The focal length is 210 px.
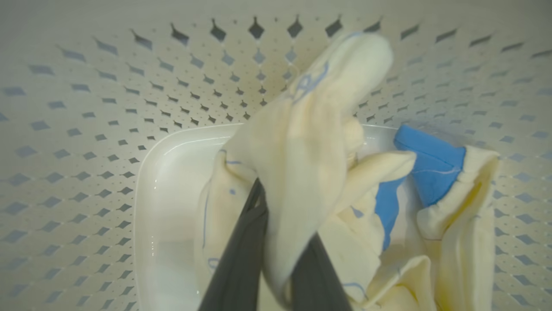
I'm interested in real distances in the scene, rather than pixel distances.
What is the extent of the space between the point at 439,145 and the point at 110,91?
17.9 centimetres

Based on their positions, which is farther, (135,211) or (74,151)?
(135,211)

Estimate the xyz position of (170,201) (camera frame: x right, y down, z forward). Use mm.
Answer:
(-79, 39, 159)

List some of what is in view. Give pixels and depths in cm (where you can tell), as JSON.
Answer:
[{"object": "clothes", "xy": [311, 138]}, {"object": "basket", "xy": [86, 129], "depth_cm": 11.6}]

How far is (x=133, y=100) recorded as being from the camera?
0.114m

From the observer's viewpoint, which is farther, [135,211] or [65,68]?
[135,211]

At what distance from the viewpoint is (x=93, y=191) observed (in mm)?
140

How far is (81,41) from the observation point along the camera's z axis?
0.239ft

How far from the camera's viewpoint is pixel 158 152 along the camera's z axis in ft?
0.524

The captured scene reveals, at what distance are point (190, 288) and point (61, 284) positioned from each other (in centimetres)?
7.9

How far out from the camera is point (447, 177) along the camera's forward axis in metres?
0.119

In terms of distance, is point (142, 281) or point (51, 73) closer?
point (51, 73)

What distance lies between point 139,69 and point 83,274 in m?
0.143

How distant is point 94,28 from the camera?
0.069 m

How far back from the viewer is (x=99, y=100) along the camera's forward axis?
0.106 m

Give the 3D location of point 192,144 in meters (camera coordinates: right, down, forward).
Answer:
(-0.063, -0.005, 0.161)

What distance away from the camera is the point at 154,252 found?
162 mm

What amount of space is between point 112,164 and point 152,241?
0.065 meters
